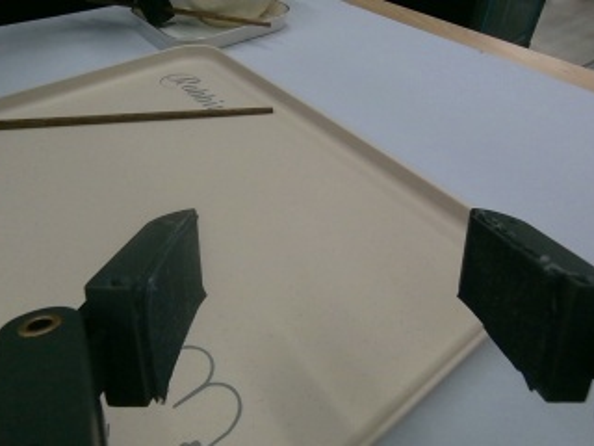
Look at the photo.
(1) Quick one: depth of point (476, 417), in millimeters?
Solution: approximately 161 millimeters
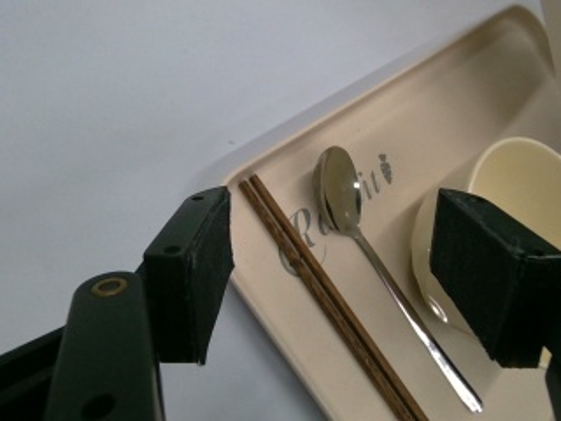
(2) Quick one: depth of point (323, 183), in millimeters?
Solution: approximately 200 millimeters
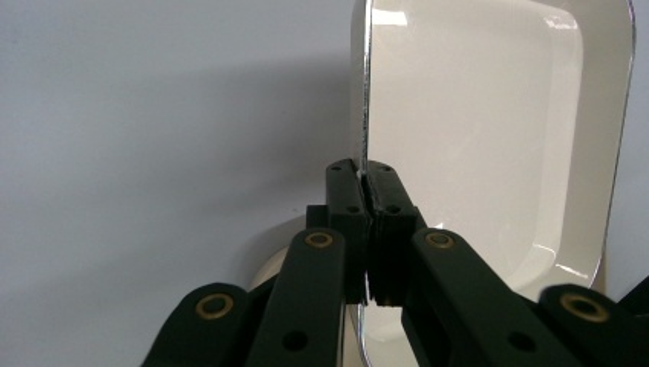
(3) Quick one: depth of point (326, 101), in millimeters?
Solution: approximately 192 millimeters
